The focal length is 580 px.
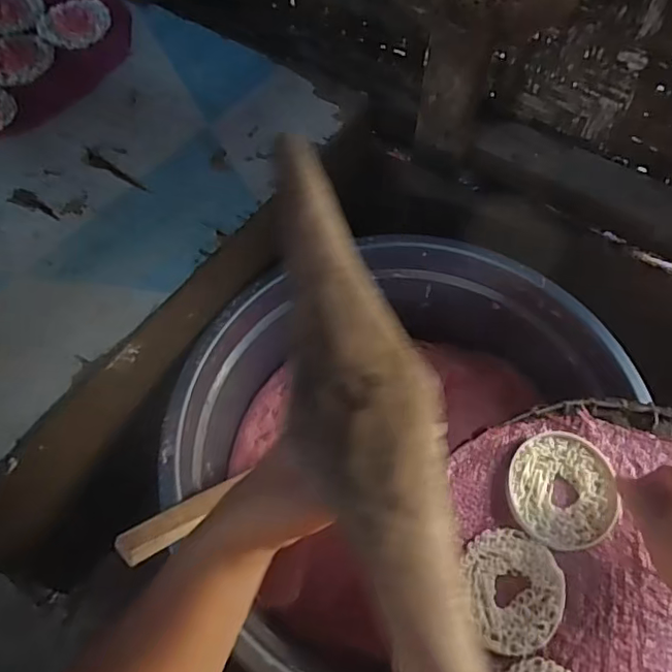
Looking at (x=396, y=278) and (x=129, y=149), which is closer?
(x=129, y=149)

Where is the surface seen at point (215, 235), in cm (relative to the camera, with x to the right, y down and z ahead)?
(-10.2, -8.6, 49.6)

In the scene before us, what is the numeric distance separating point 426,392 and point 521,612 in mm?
242

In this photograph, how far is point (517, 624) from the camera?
0.400 meters

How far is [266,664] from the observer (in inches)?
15.55

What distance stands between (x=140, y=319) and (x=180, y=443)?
0.106m

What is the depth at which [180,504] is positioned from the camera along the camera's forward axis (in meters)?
0.446

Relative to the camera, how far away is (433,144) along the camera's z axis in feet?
2.154

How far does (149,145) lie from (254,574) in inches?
16.03

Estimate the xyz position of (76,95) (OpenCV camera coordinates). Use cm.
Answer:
(-26.2, -24.5, 59.3)

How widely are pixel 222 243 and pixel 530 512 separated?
32.7 centimetres

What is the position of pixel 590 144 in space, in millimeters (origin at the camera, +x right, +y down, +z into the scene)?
(321, -242, 701)

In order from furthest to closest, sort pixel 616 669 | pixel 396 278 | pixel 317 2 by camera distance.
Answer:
pixel 317 2
pixel 396 278
pixel 616 669

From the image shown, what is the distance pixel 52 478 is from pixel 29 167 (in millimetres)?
280

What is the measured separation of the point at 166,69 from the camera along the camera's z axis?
0.606 meters

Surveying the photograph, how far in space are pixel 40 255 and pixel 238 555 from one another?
0.315 metres

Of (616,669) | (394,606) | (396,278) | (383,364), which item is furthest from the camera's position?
(396,278)

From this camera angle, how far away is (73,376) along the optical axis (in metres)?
0.427

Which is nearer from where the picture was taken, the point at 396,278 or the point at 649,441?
the point at 649,441

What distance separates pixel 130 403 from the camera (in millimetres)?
483

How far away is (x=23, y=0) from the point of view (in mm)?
647

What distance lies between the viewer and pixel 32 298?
1.535 ft

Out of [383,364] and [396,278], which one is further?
[396,278]
